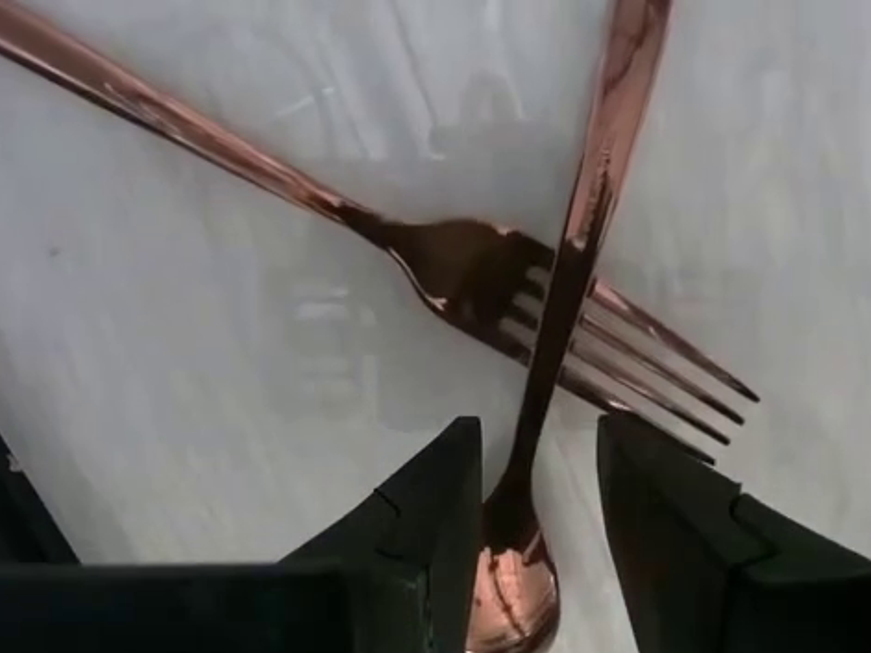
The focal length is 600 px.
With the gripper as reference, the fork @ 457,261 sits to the left.
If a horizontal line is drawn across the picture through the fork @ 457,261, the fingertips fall below it.
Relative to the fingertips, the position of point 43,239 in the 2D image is higher.
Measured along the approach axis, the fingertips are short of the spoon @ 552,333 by 1.7 cm.
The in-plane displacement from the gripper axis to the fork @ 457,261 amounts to 1.8 cm left and 2.9 cm up.
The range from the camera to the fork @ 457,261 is 11.8 cm.
